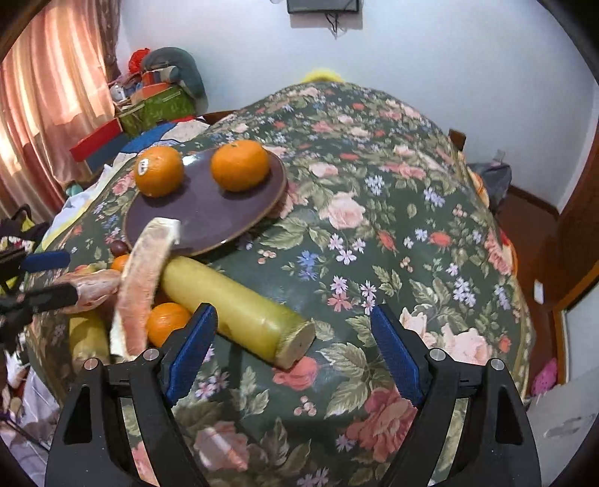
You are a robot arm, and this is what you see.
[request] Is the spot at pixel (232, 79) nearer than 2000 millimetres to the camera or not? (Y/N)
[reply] Y
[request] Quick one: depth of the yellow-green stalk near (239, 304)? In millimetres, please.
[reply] About 129 millimetres from the camera.
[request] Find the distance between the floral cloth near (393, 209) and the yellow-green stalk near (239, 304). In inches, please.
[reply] The distance is about 7.0 inches.
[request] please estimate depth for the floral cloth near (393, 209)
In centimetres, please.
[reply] I'd estimate 22.0 centimetres.
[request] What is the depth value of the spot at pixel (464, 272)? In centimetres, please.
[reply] It's 17.3 centimetres away.
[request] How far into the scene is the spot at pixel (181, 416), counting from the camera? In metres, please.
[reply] About 0.104 metres from the camera.
